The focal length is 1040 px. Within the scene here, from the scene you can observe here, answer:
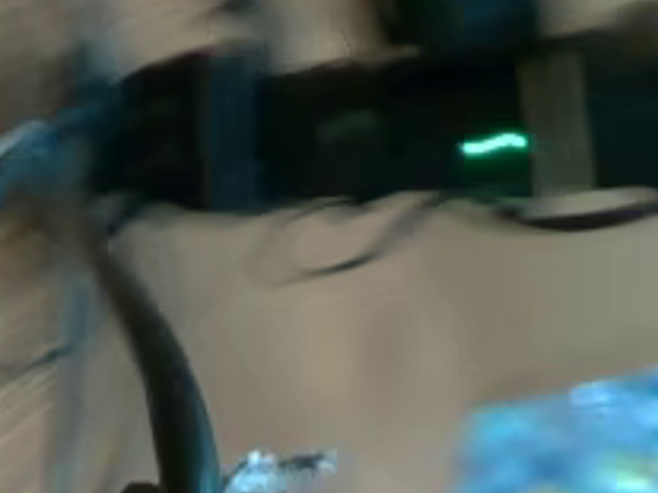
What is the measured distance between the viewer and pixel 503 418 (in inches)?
45.04

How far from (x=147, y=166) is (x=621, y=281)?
75.1cm

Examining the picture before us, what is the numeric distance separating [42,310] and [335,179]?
0.456 ft

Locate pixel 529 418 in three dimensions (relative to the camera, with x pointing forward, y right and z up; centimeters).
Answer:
(113.8, 20.8, -18.0)

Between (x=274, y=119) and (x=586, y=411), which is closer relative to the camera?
(x=274, y=119)

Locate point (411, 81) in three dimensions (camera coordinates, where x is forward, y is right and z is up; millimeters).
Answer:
(398, 31, 64)

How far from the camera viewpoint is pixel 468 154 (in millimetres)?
391

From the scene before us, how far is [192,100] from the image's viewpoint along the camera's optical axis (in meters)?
0.409

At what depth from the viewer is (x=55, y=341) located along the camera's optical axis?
0.438 meters

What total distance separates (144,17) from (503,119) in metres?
0.300

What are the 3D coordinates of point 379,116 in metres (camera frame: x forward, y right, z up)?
(0.398, 0.019, 0.050)

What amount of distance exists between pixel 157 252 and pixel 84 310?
0.279 feet

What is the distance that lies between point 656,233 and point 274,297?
1.723 ft

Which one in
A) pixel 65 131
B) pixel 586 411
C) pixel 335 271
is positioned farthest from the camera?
pixel 586 411

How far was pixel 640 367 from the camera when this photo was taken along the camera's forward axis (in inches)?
43.16

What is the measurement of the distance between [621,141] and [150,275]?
0.254m

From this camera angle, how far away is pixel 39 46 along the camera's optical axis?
492mm

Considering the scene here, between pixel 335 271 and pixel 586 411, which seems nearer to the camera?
pixel 335 271

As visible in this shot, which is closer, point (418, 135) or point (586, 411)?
point (418, 135)

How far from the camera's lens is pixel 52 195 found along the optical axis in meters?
0.464

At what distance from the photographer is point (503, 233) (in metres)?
1.087

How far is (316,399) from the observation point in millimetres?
692

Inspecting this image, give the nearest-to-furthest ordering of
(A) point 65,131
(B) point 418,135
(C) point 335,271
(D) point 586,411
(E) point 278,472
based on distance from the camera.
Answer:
1. (B) point 418,135
2. (A) point 65,131
3. (E) point 278,472
4. (C) point 335,271
5. (D) point 586,411
